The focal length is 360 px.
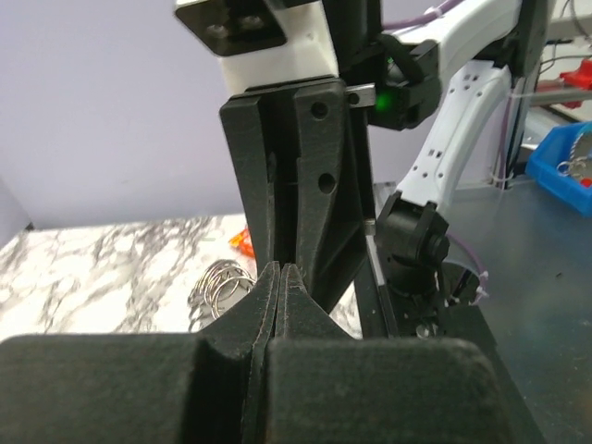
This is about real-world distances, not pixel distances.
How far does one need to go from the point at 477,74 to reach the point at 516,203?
1.139 ft

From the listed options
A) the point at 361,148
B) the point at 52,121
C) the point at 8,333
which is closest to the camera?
the point at 361,148

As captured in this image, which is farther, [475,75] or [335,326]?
[475,75]

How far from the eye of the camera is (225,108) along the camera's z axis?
17.3cm

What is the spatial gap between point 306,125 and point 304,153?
1.2cm

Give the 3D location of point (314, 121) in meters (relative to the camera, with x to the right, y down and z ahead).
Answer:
(0.007, -0.047, 0.163)

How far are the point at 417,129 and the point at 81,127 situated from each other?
661mm

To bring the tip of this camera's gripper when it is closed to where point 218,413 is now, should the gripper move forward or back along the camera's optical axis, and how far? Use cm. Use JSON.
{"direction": "back", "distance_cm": 10.2}

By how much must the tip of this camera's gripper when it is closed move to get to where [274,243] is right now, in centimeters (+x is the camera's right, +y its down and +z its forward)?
(-0.5, -1.0, 2.5)

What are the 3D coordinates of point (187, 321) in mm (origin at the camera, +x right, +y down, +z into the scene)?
(-164, 140, 532)

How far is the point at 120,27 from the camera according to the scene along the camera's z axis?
23.80 inches

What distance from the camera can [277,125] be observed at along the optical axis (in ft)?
0.590

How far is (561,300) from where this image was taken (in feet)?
1.607

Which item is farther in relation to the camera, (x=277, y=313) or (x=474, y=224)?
(x=474, y=224)

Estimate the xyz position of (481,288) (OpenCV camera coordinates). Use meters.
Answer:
(0.263, 0.089, 0.518)

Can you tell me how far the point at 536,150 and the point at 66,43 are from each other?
882 millimetres

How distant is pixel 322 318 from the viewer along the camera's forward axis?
89mm

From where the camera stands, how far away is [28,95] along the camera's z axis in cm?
67.1

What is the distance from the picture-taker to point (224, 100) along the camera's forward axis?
673 mm

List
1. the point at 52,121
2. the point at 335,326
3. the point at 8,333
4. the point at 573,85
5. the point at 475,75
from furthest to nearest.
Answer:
1. the point at 573,85
2. the point at 52,121
3. the point at 8,333
4. the point at 475,75
5. the point at 335,326

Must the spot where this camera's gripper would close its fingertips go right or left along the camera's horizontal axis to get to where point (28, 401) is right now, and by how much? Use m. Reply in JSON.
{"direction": "left", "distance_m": 0.016}

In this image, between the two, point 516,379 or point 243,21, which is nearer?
point 243,21

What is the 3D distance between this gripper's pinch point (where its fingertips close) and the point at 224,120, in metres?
0.080

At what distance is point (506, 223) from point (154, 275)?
2.046 ft

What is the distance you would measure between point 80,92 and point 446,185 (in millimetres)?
658

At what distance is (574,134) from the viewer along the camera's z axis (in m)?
0.668

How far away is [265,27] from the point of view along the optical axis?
154 mm
